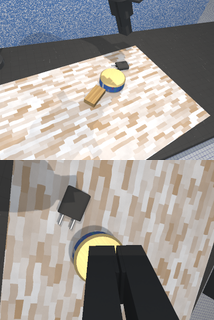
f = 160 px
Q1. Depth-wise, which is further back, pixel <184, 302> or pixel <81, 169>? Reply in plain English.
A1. pixel <184, 302>

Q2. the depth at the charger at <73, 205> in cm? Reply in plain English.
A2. Maybe 23.5 centimetres.

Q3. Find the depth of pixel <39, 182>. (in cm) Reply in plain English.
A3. I'd say 23.2 centimetres.

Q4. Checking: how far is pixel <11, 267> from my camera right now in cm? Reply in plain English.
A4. Estimated at 24.2 centimetres.

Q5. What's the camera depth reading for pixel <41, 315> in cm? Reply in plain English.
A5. 27.0 centimetres from the camera.

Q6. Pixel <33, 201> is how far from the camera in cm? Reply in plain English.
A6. Approximately 23.4 centimetres.

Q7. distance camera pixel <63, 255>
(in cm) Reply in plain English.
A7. Looks like 26.1 centimetres.

